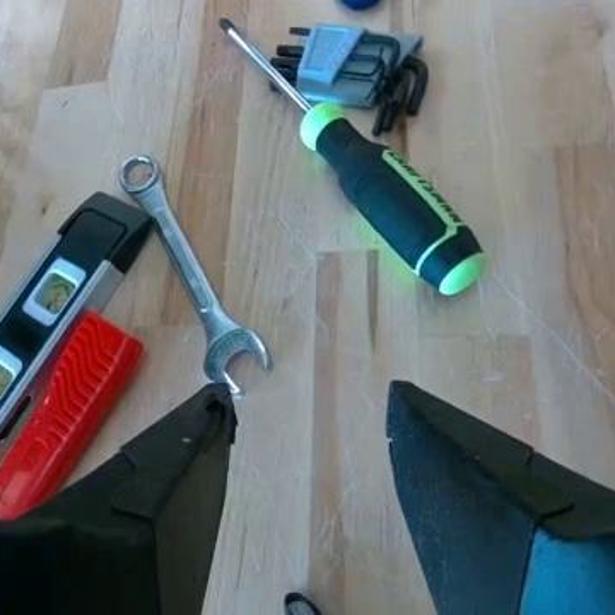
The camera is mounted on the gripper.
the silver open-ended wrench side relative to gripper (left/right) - Left.
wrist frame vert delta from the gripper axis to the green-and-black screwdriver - Up: 2.5cm.
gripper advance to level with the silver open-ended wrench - 14.8cm.
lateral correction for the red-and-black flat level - Left: 12.3cm.
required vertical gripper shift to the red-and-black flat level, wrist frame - Down: 7.2cm.
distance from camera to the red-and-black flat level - 25.0cm.
